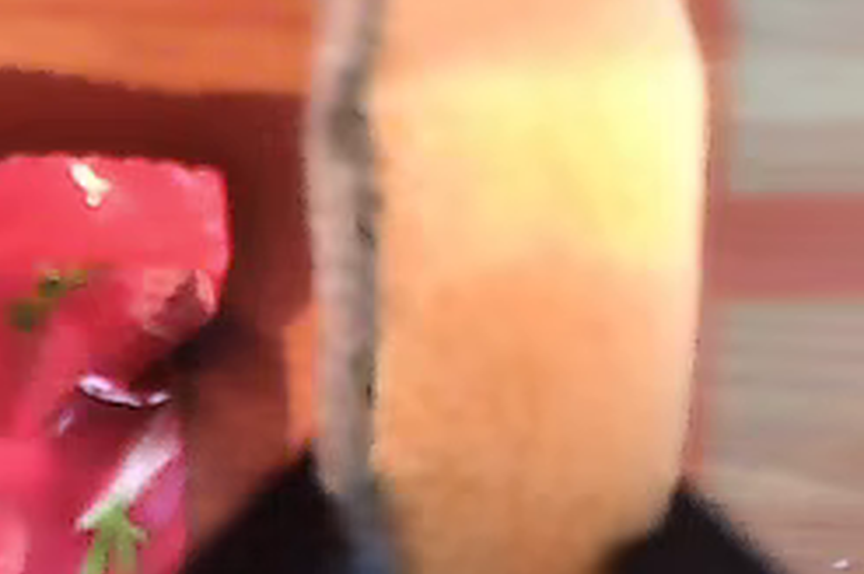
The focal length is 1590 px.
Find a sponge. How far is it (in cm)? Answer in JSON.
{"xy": [505, 120], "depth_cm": 10.0}
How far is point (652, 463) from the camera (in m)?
0.10
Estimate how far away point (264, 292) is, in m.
0.16
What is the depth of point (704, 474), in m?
0.17
